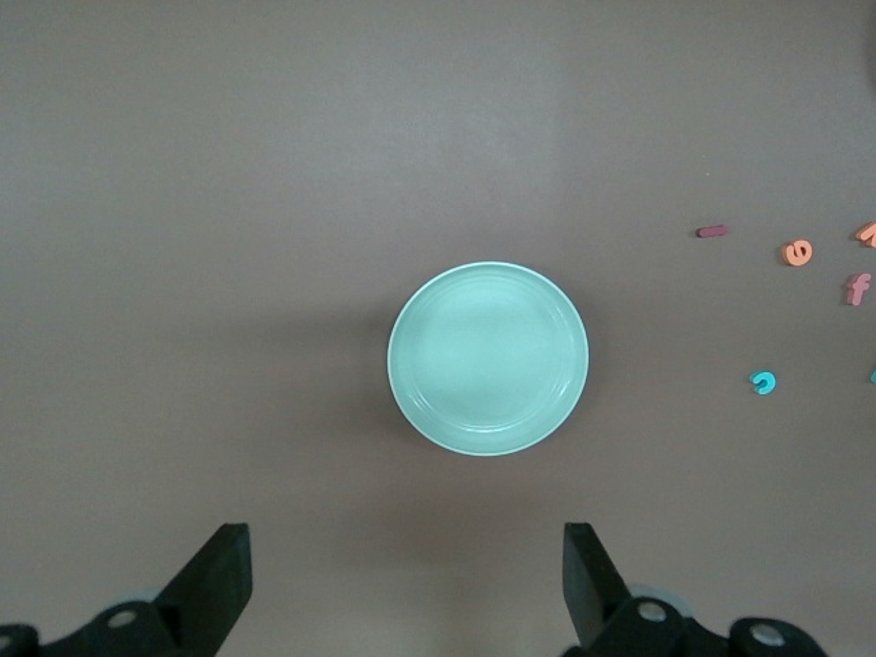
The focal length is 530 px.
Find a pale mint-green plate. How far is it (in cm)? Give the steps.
Position in the image: (487, 359)
Edges: (388, 358), (587, 358)
Size in the image = 587 − 388 = 199 px
Physical size ≈ 19.5 cm
Distance = focal length × physical size ÷ size in the image = 530 × 19.5 ÷ 199 = 51.9 cm
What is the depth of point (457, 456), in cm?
56.5
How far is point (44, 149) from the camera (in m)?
0.48
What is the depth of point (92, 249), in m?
0.51
